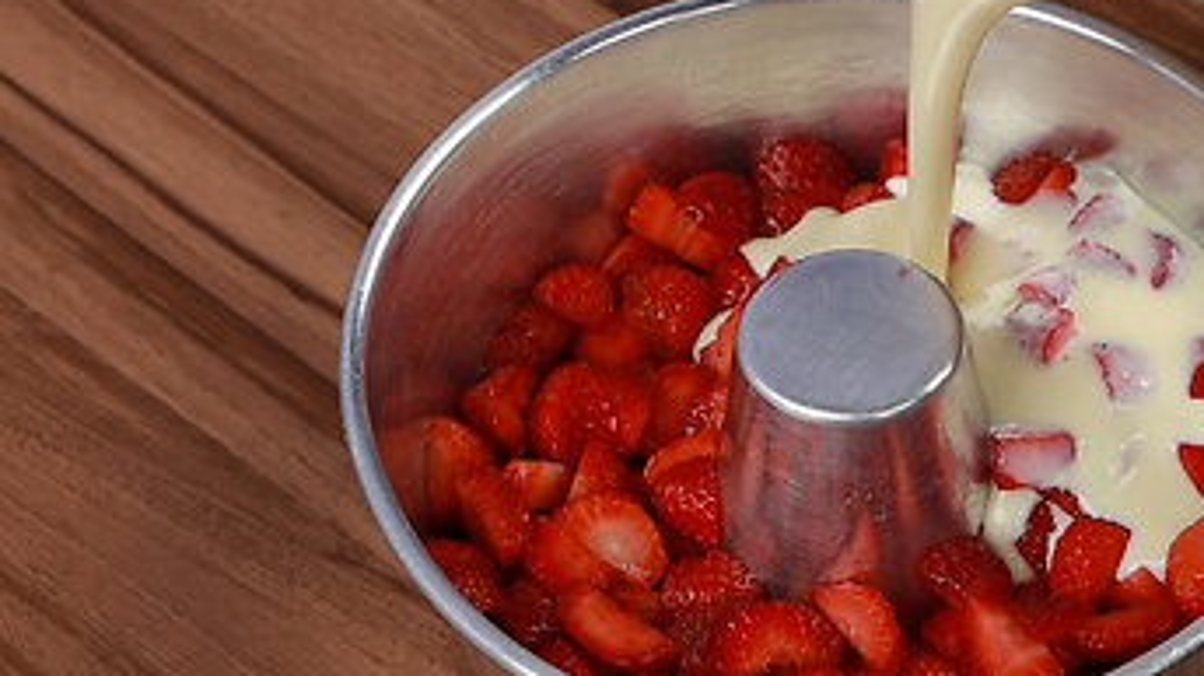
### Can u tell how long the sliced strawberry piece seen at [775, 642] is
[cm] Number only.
2.7

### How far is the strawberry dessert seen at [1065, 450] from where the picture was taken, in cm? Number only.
77.7

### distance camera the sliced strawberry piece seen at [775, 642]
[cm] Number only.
74.8

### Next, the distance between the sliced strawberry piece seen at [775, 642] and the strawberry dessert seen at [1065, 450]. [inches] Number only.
3.2

